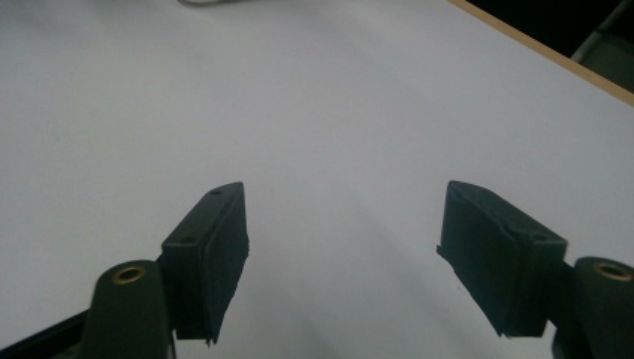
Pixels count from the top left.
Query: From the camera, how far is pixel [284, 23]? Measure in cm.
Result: Its depth is about 30.1 cm.
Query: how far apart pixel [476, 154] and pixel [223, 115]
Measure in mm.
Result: roughly 181 mm
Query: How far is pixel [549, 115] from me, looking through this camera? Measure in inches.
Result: Estimated at 11.5 in.
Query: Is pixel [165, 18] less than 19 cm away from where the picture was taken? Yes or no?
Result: no
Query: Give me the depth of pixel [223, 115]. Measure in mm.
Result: I'd estimate 211 mm.
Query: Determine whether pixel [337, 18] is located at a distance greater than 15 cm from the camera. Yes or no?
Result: yes
